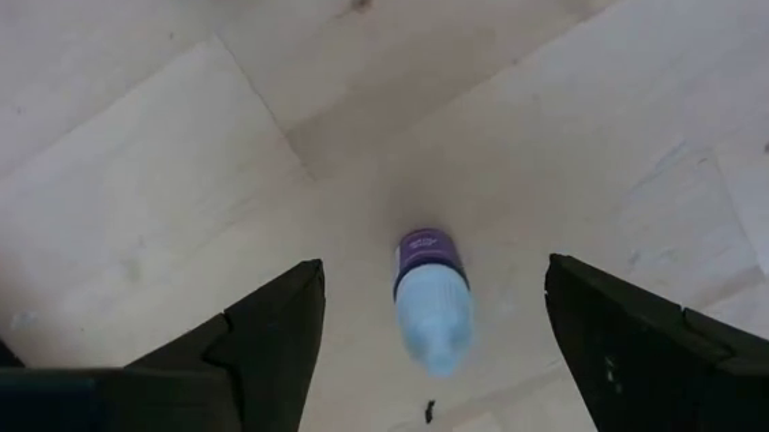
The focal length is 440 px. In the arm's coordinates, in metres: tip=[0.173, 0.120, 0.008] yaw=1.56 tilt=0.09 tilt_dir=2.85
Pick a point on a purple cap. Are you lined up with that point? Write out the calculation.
Purple cap: pixel (430, 299)
Spot straight below the gripper: (431, 268)
Error right in the picture ≈ -0.002 m
Error up in the picture ≈ 0.000 m
Picture right, in the arm's axes = (cos(yaw), sin(yaw)) = (cos(1.56), sin(1.56)) = (0.011, 1.000)
Picture up, in the arm's axes = (-sin(yaw), cos(yaw)) = (-1.000, 0.011)
Move = error right × picture right + error up × picture up = -0.002 × (0.011, 1.000) + 0.000 × (-1.000, 0.011) = (0.000, -0.002) m
New position = tip + move = (0.173, 0.120) + (0.000, -0.002) = (0.173, 0.118) m
Distance to move = √(0.000² + (-0.002)²) = 0.002 m
Lined up (within 0.02 m)? 0.002 < 0.02, so yes
